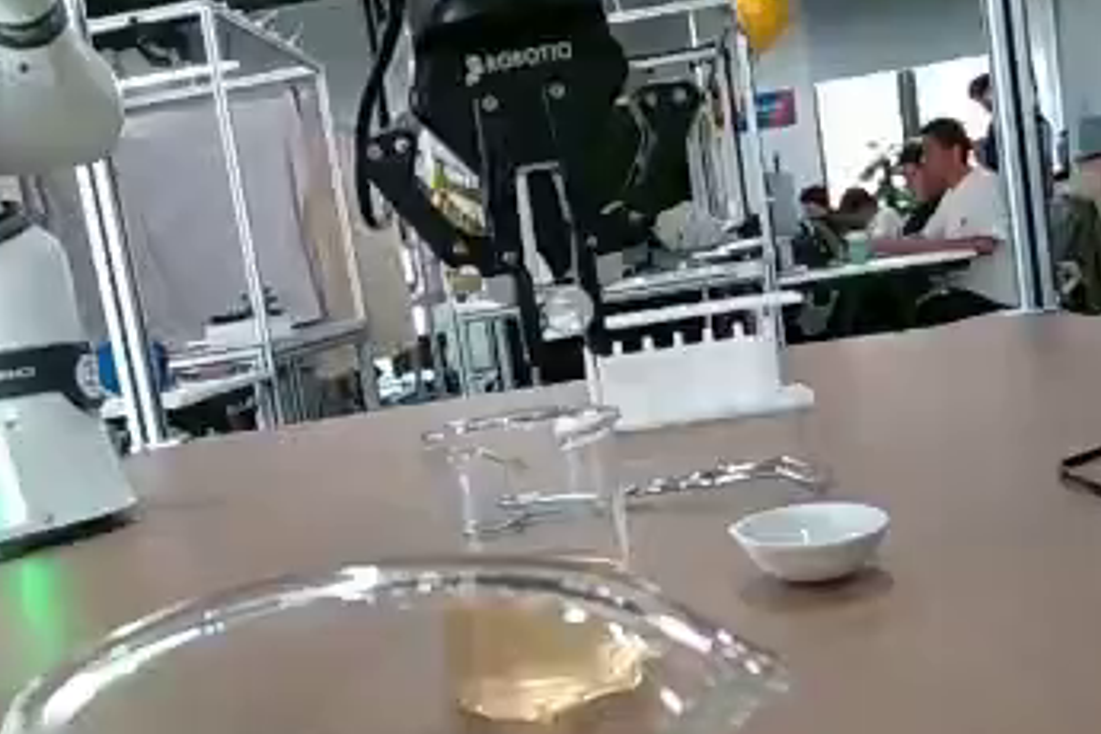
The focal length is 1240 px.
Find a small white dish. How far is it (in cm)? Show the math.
Position in the image: (805, 540)
Edges: (735, 542), (879, 542)
Size in the image = 879 - 735 = 144 px
Actual size ≈ 6.1 cm
Distance = focal length · actual size / size in the image = 1240 · 6.1 / 144 = 52.5 cm
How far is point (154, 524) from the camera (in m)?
0.985
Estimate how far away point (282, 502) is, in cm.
100.2
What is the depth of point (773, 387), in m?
1.073
